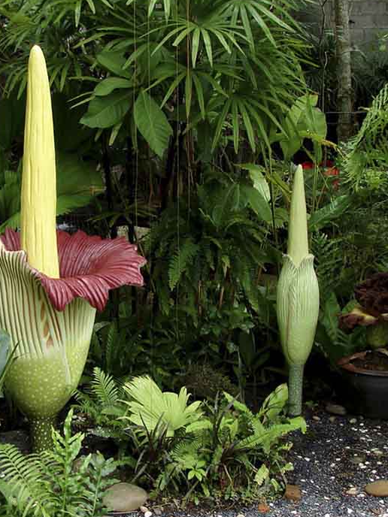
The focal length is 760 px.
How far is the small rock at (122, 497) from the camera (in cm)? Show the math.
Edges: (103, 497), (148, 497)
Real size ≈ 13.0 cm
Apparent size = 148 - 103 = 45 px
Distance from the camera = focal length * real size / apparent size = 760 * 13.0 / 45 = 219.6 cm
